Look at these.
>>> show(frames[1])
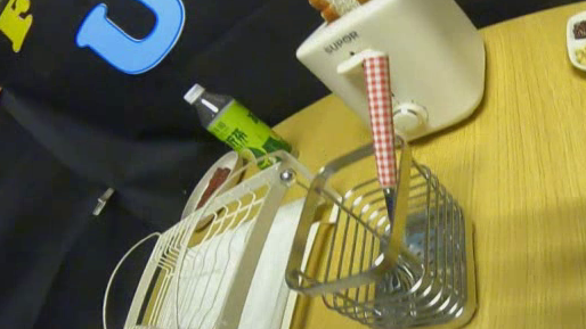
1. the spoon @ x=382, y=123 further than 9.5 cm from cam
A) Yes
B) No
A)
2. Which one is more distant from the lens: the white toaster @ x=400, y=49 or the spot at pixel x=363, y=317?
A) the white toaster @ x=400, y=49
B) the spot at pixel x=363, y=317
A)
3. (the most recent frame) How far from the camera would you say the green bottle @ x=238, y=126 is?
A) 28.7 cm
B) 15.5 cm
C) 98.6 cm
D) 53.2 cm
D)
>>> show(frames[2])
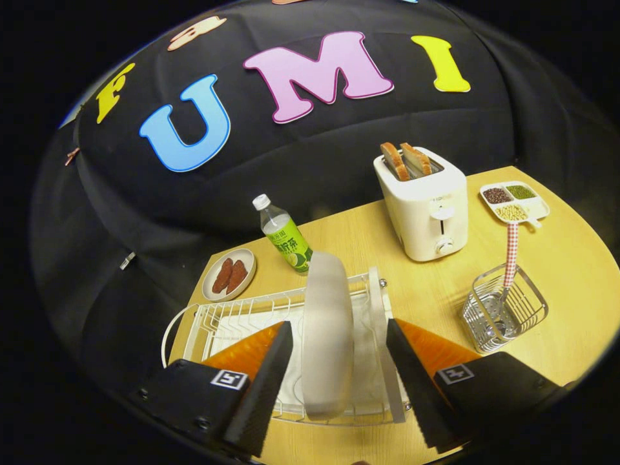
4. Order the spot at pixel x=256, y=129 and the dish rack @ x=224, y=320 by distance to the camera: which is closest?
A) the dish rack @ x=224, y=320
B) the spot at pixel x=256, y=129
A)
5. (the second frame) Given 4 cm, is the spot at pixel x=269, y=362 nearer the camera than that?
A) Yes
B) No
B)
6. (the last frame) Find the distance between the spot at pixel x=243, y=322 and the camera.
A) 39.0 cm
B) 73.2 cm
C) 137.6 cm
A)
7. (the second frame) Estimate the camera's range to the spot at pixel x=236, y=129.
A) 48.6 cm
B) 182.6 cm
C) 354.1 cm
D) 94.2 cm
A)
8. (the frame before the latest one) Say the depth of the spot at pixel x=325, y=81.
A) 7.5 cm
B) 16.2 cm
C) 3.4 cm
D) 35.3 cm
D)
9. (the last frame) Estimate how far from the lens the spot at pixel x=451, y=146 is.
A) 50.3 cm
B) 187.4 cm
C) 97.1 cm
A)
